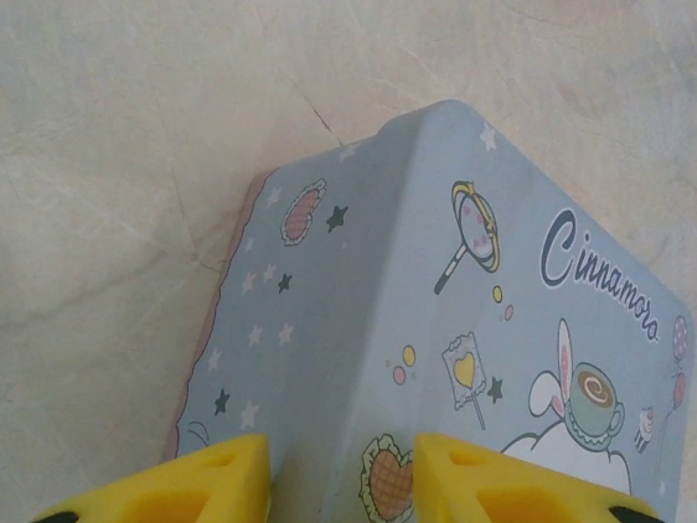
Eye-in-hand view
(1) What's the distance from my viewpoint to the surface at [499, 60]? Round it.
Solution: About 25 centimeters
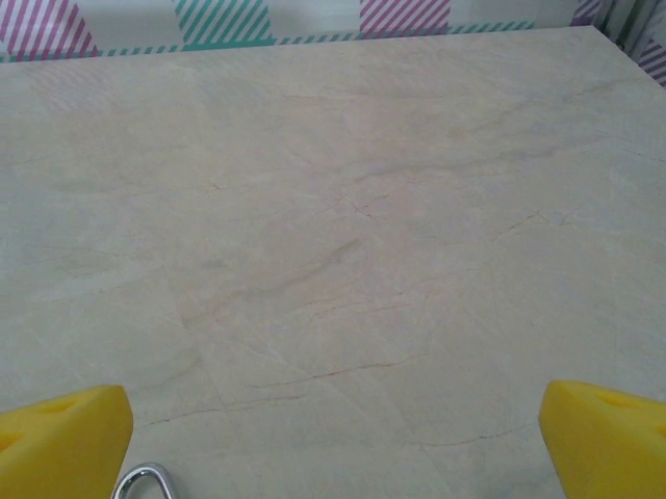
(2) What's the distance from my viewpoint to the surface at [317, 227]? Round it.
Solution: About 22 centimeters
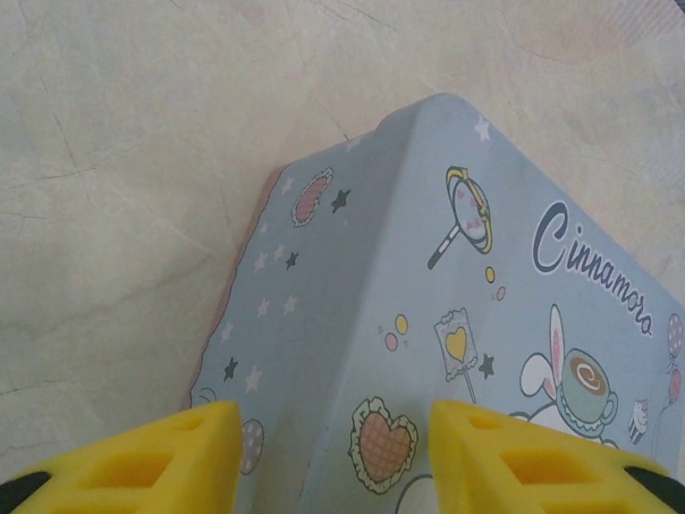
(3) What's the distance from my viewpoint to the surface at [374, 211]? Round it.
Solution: About 10 centimeters
